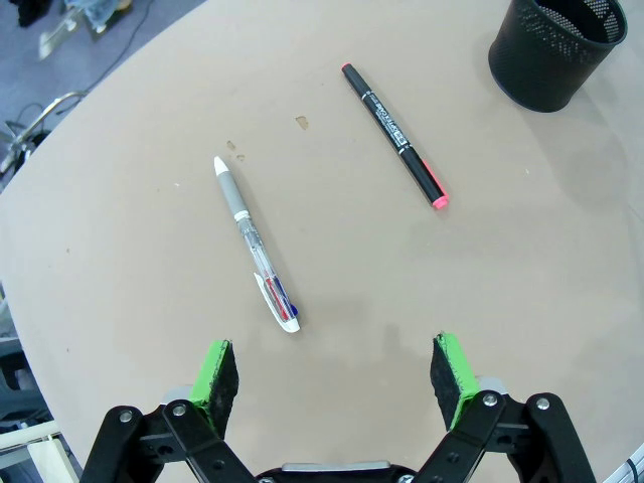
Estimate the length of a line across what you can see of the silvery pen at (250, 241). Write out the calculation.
Physical size ~ 13.7 cm
Edge pixels: (214, 164), (294, 333)
Size in pixels = sqrt((294 - 214)**2 + (333 - 164)**2) = 187 px
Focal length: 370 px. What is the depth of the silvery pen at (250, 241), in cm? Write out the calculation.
Distance from the camera = focal length * physical size / size in pixels = 370 * 13.7 / 187 = 27.1 cm
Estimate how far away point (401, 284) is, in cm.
24.2
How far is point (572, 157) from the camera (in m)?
0.232
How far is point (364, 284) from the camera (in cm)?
24.6
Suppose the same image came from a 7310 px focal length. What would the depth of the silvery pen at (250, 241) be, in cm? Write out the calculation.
Distance from the camera = focal length * physical size / size in pixels = 7310 * 13.7 / 187 = 535.5 cm
